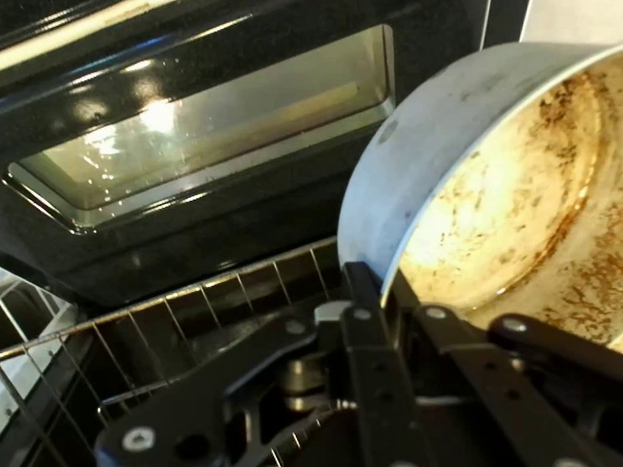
The distance between the camera and the lowered oven door at [232, 221] comes out to 24 in.
The 3D distance between the spot at pixel [404, 48] and the lowered oven door at [232, 221] comes to 12 in.
Of the spot at pixel [47, 263] and the spot at pixel [479, 234], nearest the camera position is the spot at pixel [479, 234].
